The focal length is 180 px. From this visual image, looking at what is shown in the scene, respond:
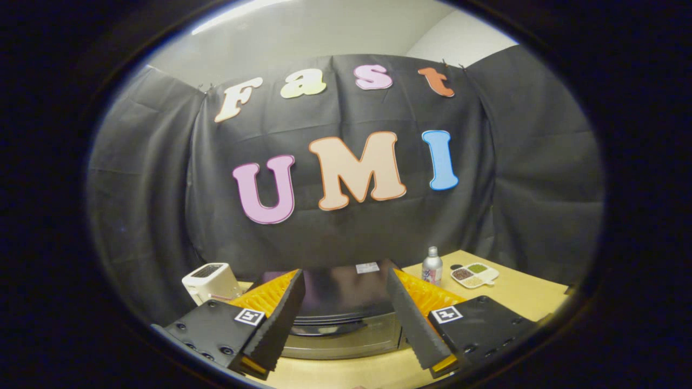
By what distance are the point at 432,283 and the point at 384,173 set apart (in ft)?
1.659

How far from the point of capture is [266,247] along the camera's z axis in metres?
0.717

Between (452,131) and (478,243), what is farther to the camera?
(478,243)

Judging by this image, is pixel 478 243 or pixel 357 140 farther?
pixel 478 243

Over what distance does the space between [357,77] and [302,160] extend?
23.14 inches

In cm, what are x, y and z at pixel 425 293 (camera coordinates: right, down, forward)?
(4.8, 6.7, 9.1)

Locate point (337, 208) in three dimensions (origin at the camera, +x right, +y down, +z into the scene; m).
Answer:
(-0.051, 0.030, 0.706)

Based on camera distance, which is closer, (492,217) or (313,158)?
(313,158)

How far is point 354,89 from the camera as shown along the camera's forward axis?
690 millimetres

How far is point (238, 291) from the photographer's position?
50.1cm

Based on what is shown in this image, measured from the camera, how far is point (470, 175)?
2.384 ft

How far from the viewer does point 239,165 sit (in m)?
0.682

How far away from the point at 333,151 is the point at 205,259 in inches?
37.30

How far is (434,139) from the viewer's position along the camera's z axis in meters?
0.709

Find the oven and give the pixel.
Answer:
(340, 316)

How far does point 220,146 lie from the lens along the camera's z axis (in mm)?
666

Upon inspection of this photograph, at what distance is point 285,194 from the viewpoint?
70.0cm

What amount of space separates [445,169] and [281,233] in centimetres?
80.1
